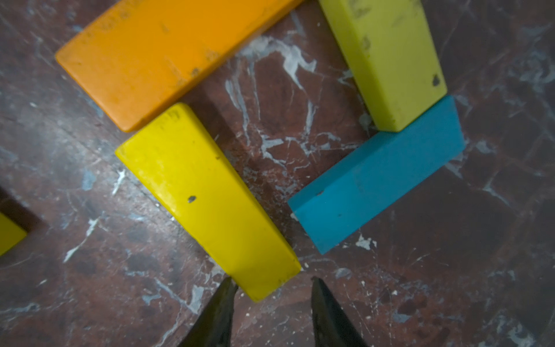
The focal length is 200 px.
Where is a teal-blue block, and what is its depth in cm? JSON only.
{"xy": [394, 162], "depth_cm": 9.4}
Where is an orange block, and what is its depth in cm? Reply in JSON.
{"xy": [153, 46], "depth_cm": 6.5}
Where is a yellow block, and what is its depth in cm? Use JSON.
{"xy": [380, 30], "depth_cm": 7.7}
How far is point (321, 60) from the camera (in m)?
0.090
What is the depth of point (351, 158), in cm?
9.8
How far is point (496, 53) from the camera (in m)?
0.106
